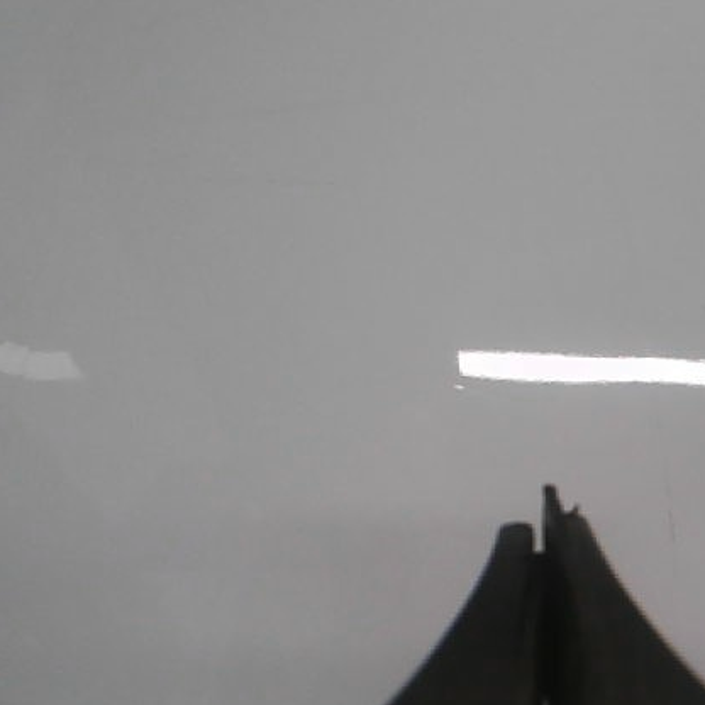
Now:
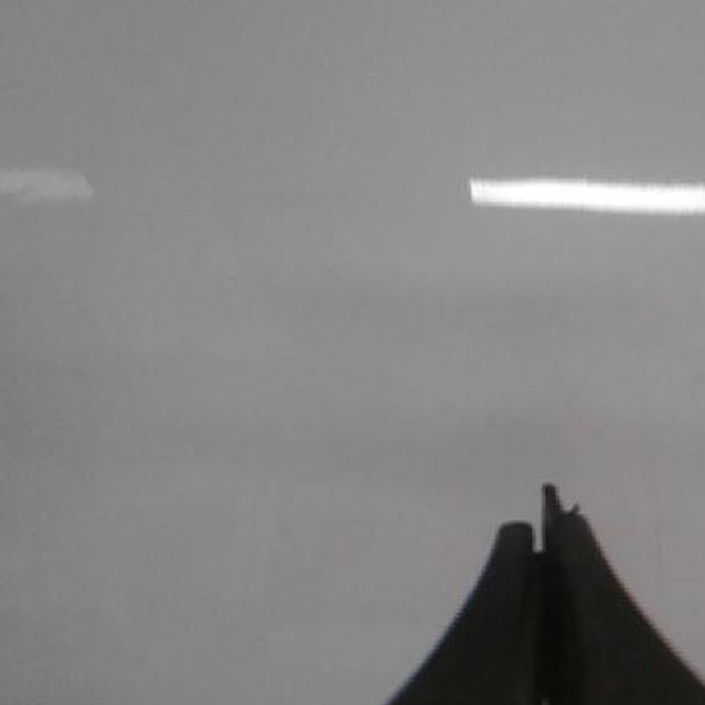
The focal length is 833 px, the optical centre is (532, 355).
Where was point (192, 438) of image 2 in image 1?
[135, 365]
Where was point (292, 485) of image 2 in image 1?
[247, 420]
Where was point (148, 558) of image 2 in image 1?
[69, 512]
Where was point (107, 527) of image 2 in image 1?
[26, 474]
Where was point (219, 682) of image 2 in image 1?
[141, 674]
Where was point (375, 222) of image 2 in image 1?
[355, 130]
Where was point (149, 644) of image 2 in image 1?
[60, 624]
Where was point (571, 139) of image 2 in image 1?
[564, 48]
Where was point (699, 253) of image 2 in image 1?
[702, 161]
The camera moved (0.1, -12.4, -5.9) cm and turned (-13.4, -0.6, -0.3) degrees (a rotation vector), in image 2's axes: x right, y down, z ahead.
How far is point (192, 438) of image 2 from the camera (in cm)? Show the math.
Match in image 1: (135, 365)
Lens distortion: small
With the camera's turn undone = (135, 365) rotated by (13.4, 0.6, 0.3) degrees = (136, 165)
Disparity in y = 165 − 438 = -273 px
Pixels from centre = 165 − 355 = -190 px
Depth = (focal length × move down − pixels from centre × move ahead) / disparity = (833 × (-12.4) − (-190) × (-5.9)) / (-273) = (-10329.2 − 1121) / (-273) = -11450.2 / (-273) = 41.9 cm
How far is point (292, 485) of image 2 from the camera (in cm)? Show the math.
Match in image 1: (247, 420)
Lens distortion: small
With the camera's turn undone = (247, 420) rotated by (13.4, 0.6, 0.3) degrees = (254, 223)
Disparity in y = 223 − 485 = -262 px
Pixels from centre = 223 − 355 = -132 px
Depth = (focal length × move down − pixels from centre × move ahead) / disparity = (833 × (-12.4) − (-132) × (-5.9)) / (-262) = (-10329.2 − 778.8) / (-262) = -11108 / (-262) = 42.4 cm
